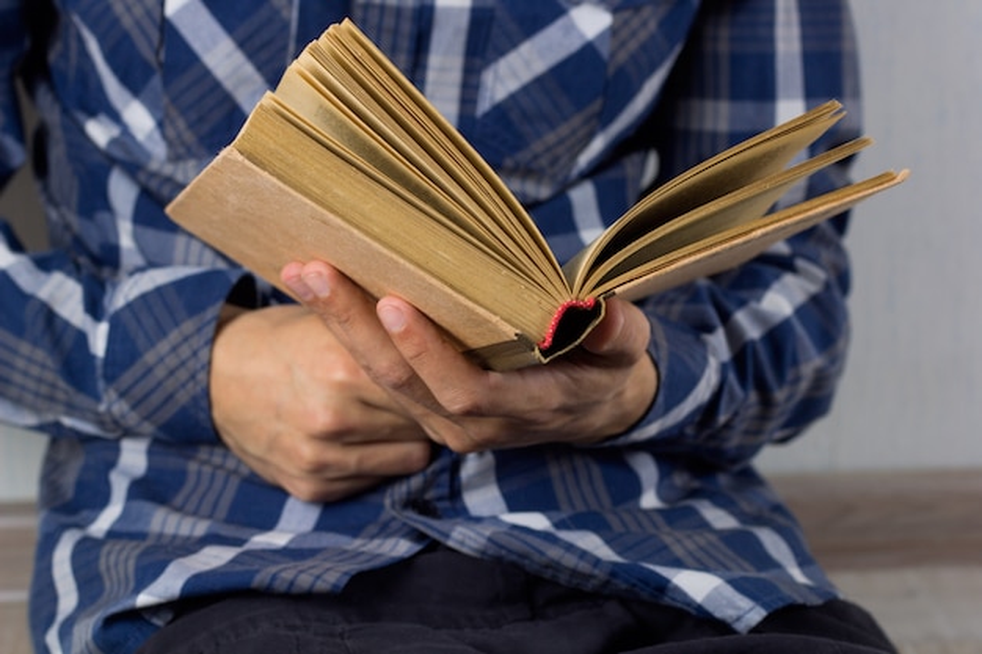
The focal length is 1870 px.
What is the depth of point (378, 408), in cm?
85.3
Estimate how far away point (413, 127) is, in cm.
68.3
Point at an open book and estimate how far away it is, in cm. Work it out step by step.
Location: (463, 215)
Edges: (193, 184), (902, 178)
Size in pixels = √((902 - 193)² + (184 - 178)²) = 709 px
Real size ≈ 26.0 cm
Depth = focal length · real size / size in pixels = 1870 · 26.0 / 709 = 68.6 cm
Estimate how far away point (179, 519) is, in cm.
89.9
